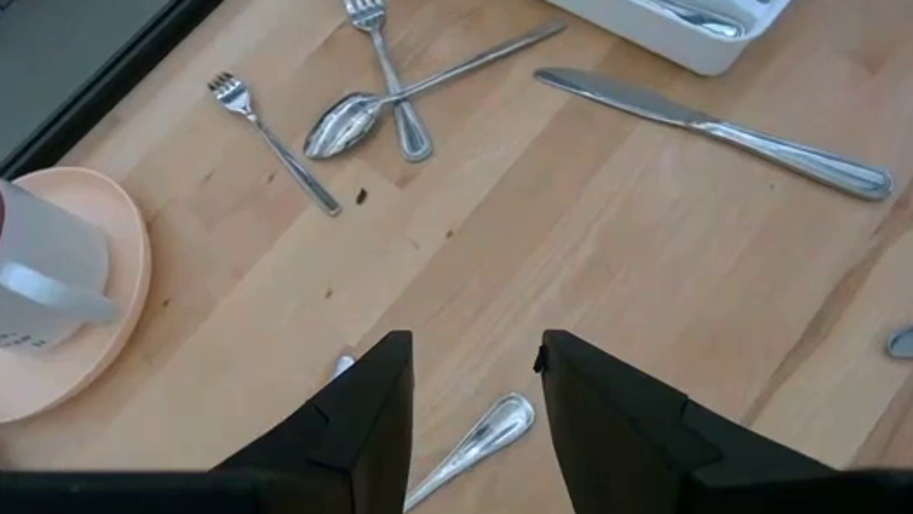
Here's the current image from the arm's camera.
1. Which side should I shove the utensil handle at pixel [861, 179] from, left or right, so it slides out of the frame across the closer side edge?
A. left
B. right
A. left
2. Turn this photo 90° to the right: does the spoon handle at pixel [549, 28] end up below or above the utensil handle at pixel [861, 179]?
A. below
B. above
B. above
